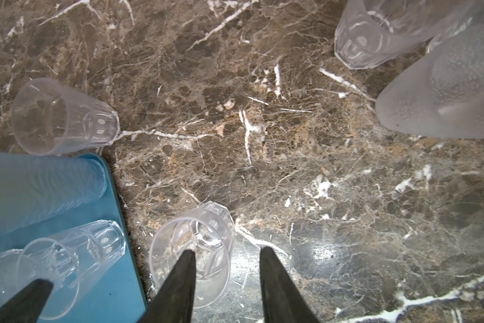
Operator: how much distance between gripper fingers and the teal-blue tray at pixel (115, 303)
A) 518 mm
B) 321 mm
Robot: B
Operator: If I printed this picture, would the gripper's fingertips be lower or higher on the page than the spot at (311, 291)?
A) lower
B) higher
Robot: B
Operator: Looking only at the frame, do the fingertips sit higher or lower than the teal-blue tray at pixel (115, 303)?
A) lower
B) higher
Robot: B
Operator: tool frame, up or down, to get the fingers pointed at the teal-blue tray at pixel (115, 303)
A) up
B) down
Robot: B
